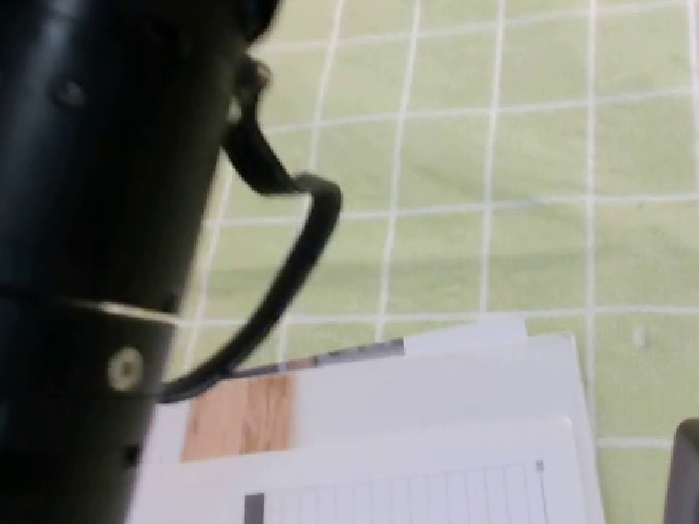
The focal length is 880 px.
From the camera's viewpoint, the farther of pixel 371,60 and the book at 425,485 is pixel 371,60.
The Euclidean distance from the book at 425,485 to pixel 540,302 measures 9 cm.
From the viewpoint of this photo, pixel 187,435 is 38 cm away.
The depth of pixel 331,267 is 40 cm.
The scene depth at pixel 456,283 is 38 cm.
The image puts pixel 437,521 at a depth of 32 cm.
